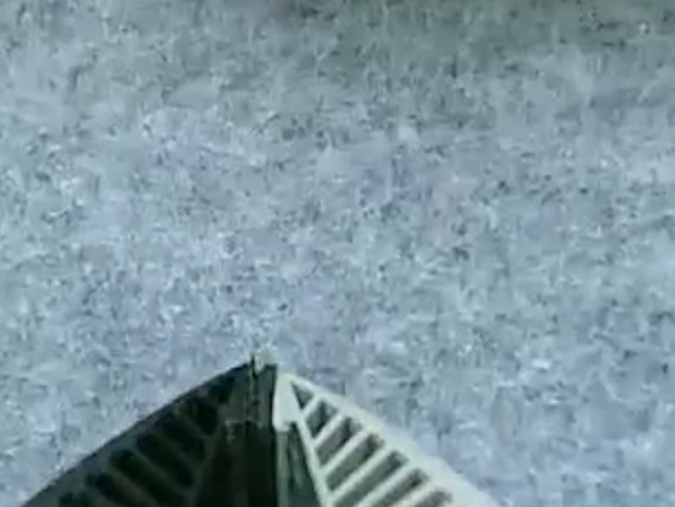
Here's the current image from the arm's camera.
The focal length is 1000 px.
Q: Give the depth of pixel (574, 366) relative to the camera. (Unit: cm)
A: 13.6
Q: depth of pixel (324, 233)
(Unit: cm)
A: 14.0
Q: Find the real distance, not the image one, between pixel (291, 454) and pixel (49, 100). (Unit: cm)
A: 6.6
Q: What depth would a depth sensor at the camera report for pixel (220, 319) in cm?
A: 14.0
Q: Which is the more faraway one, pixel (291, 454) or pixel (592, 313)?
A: pixel (592, 313)
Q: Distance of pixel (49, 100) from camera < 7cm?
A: No
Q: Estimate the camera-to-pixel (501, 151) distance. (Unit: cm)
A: 13.9
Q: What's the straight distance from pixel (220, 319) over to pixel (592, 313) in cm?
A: 5.1
